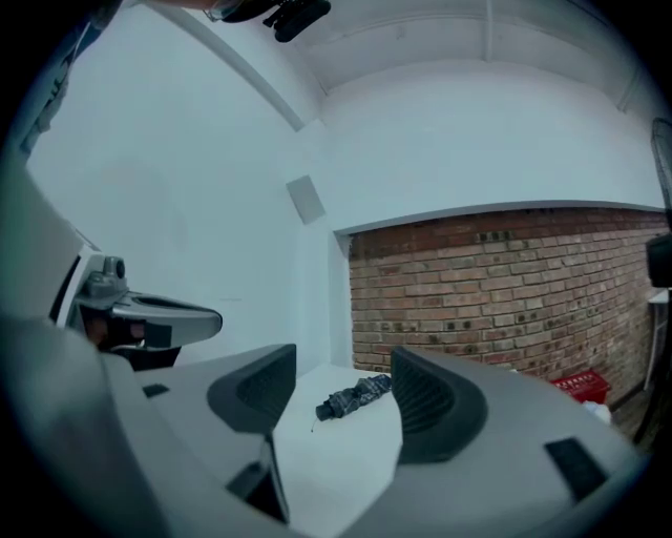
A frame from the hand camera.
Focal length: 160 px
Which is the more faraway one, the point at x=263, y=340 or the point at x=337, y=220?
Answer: The point at x=337, y=220, I'd say.
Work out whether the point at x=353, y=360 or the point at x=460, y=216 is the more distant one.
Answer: The farther one is the point at x=353, y=360.
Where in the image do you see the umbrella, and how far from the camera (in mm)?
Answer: x=354, y=397, 353 millimeters
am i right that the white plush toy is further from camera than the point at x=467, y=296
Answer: There isn't a white plush toy in this view.
